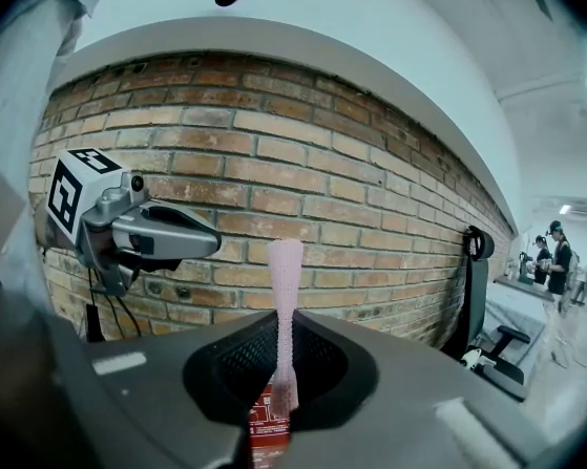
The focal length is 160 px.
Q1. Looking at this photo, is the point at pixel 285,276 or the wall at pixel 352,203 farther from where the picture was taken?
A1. the wall

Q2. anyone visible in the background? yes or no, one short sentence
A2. Yes, there are people at the far right.

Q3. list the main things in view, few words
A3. brick wall, second gripper, pink strip, office chair, people

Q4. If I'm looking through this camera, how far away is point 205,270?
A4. 327 millimeters

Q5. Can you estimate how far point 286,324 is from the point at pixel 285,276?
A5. 30 millimeters

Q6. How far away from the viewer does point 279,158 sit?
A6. 343 millimeters

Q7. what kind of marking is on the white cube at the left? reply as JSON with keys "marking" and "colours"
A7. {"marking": "square fiducial-style tags", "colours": ["black", "white"]}

